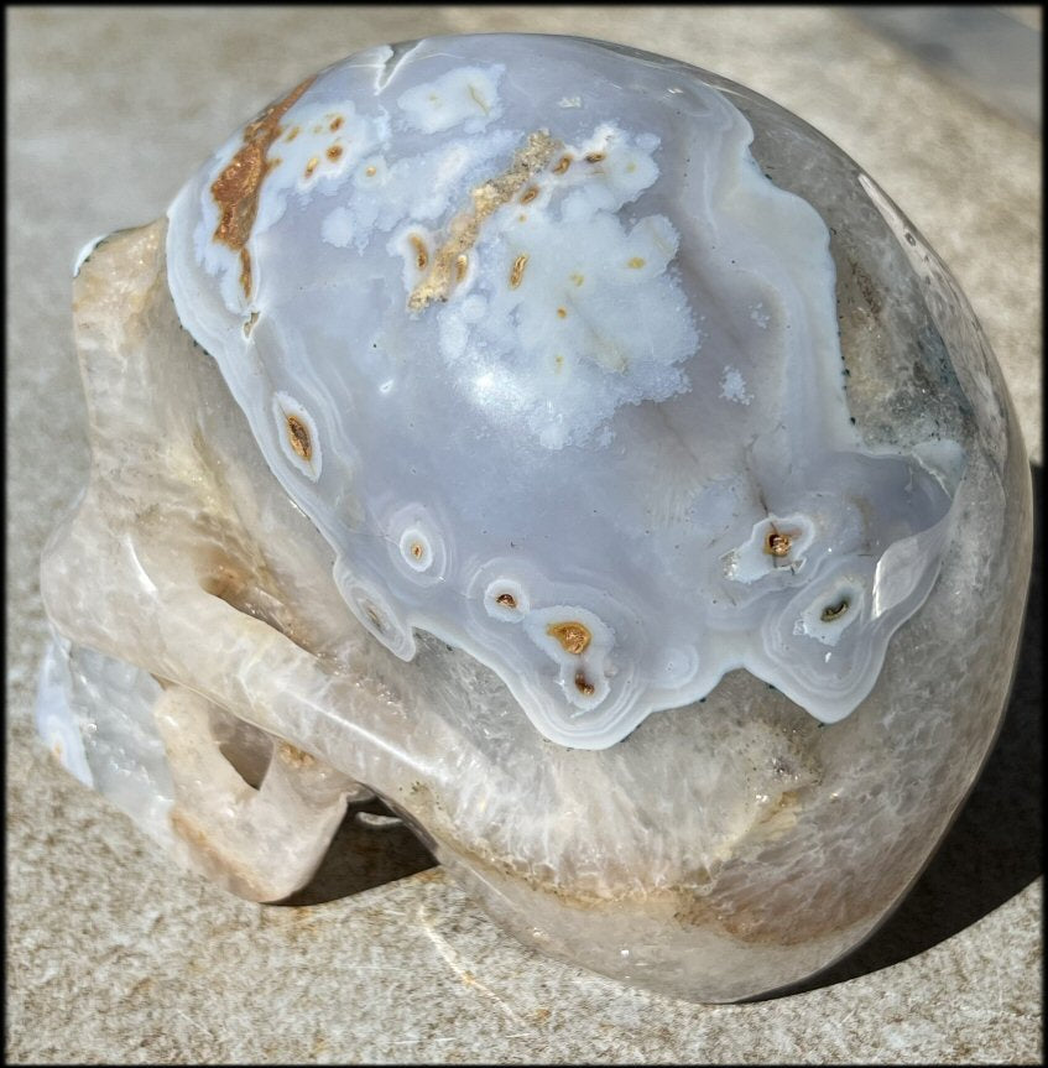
From the camera's viewpoint, the closer of point <130, 616> and the agate crystal skull @ <543, 511> is the agate crystal skull @ <543, 511>.
The estimated depth of point <895, 785> from the camera is 12 inches.
Seen from the camera, point <1036, 727> lies further off than point <371, 104> by about 3 inches.
The 3D distance between point <895, 785> and point <1036, 727> comes to 4 inches.
